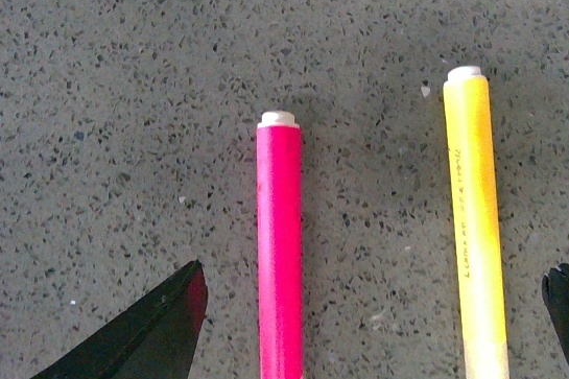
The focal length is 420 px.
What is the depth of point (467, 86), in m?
0.139
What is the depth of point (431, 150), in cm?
15.1
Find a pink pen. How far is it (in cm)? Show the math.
Pixel: (279, 135)
Opposite edges: (258, 270), (301, 269)
Apparent size = √((301 - 258)² + (270 - 269)²) = 43 px
Physical size ≈ 1.5 cm
Distance = focal length · physical size / apparent size = 420 · 1.5 / 43 = 14.7 cm
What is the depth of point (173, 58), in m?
0.156
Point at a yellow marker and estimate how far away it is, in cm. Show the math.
Pixel: (465, 89)
Opposite edges: (456, 249), (499, 246)
Apparent size = √((499 - 456)² + (249 - 246)²) = 43 px
Physical size ≈ 1.4 cm
Distance = focal length · physical size / apparent size = 420 · 1.4 / 43 = 13.7 cm
